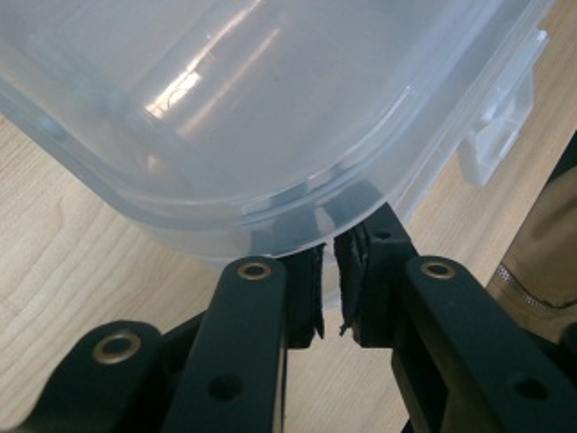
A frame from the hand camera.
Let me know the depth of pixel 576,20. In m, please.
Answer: Approximately 0.318 meters.
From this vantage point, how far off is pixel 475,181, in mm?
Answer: Approximately 219 millimeters.
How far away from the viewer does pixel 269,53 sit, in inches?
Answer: Approximately 9.7 inches.
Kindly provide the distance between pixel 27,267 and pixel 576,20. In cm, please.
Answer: Approximately 44.8 centimeters.
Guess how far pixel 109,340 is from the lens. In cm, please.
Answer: Approximately 6.0 centimeters.
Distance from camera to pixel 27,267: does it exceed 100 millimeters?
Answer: Yes.
